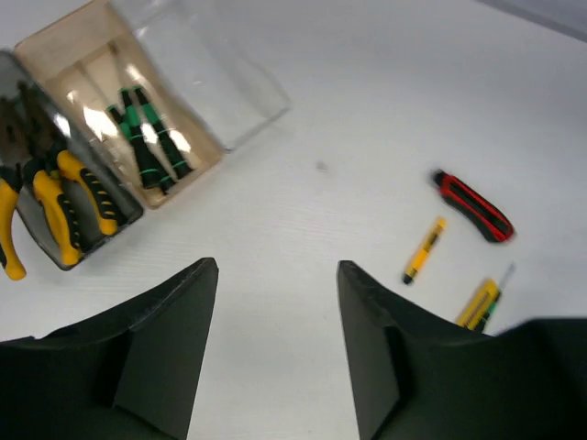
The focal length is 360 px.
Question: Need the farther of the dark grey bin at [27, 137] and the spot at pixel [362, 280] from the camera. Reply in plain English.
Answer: Probably the dark grey bin at [27, 137].

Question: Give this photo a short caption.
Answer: Gripper above sorted hand tools

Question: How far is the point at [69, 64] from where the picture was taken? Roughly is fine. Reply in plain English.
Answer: 33 centimetres from the camera.

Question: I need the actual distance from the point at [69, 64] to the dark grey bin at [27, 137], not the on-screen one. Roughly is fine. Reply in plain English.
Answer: roughly 8 centimetres

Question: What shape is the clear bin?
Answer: It looks rectangular.

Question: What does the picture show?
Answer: A black gripper is over a white table with bins of pliers and screwdrivers on the left and a few loose hand tools on the right.

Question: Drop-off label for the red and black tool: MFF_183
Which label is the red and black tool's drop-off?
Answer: MFF_183

